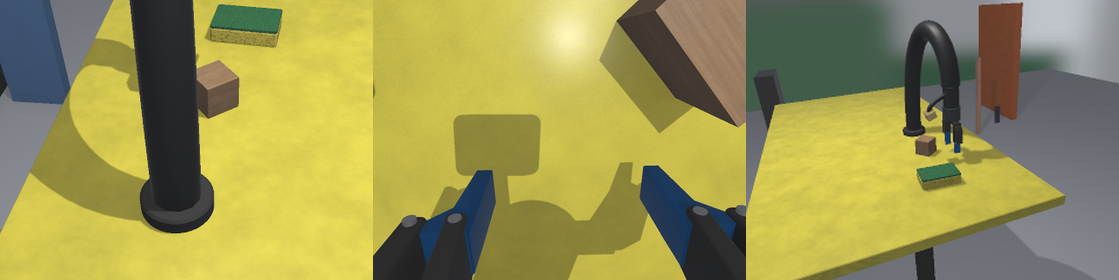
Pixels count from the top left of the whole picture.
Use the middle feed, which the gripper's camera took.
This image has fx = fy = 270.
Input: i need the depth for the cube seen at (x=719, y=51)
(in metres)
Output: I'd say 0.090 metres.
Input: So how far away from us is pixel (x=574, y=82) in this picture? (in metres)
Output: Maybe 0.144 metres.
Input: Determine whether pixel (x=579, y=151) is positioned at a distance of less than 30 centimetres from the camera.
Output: Yes
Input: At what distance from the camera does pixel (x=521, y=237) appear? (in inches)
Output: 7.0 inches, roughly.
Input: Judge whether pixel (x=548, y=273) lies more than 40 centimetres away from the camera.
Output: No
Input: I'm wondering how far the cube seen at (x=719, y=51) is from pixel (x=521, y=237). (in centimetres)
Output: The distance is about 15.0 centimetres.
